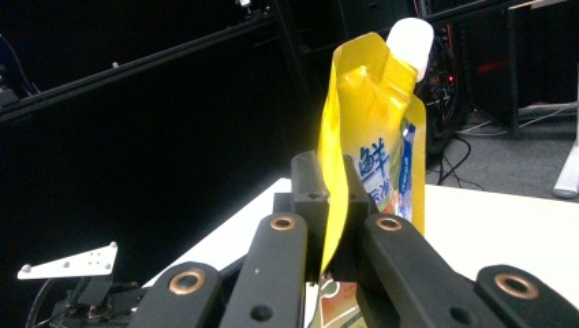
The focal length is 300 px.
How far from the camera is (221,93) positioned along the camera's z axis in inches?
48.17

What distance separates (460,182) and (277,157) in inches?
37.53

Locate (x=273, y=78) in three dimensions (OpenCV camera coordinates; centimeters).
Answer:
(-6.7, -40.0, 137.5)

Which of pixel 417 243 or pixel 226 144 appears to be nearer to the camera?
pixel 417 243

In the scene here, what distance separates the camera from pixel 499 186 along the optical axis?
4.607ft

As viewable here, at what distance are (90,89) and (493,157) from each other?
1.894 meters

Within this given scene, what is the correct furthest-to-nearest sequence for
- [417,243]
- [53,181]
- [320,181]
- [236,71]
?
[236,71] > [53,181] > [320,181] > [417,243]

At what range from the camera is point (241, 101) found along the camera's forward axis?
1.282 meters

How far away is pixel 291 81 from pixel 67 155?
0.944m

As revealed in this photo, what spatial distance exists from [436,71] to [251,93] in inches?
45.92

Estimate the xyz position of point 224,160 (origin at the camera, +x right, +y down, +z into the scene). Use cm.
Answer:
(-27.0, -1.8, 126.3)

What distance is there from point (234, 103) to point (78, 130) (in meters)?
0.567

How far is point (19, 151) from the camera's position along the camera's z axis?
86.2 centimetres

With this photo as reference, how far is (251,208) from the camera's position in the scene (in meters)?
0.588

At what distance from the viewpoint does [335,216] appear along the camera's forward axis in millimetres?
79

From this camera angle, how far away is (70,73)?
0.928 meters

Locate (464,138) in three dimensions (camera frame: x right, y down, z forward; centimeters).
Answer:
(112.9, -16.6, 188.2)

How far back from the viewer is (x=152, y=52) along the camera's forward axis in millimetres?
1061

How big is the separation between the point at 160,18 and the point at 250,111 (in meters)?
0.486

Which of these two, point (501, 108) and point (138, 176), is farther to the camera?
point (501, 108)

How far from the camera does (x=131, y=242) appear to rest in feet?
3.483

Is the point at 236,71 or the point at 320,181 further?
the point at 236,71

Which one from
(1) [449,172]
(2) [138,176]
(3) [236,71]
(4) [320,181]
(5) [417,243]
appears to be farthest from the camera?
(1) [449,172]
